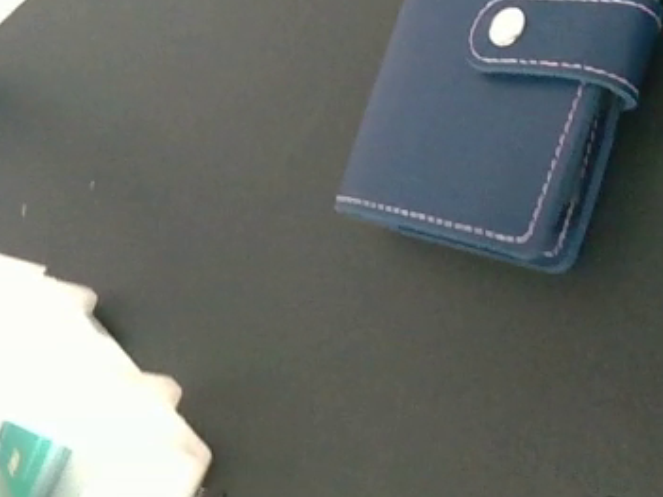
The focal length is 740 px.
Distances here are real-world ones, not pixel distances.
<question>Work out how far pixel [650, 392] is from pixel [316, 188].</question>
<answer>About 5.3 in</answer>
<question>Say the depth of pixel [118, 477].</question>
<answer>About 8.5 in</answer>
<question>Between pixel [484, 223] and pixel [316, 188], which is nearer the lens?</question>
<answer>Pixel [484, 223]</answer>
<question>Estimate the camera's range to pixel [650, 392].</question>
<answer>About 6.0 in</answer>
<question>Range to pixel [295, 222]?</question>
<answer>About 10.1 in</answer>
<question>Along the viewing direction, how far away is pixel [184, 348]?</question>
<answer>About 11.3 in</answer>
